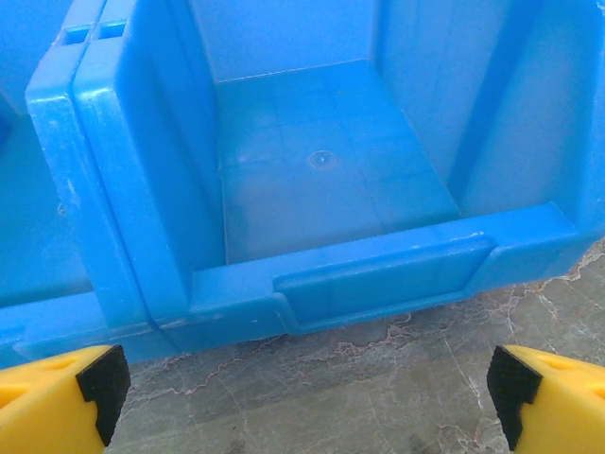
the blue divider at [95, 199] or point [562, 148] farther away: Point [562, 148].
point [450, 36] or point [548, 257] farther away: Point [450, 36].
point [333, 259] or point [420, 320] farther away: Point [420, 320].
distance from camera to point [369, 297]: 13.5 cm.
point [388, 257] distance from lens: 12.3 cm.
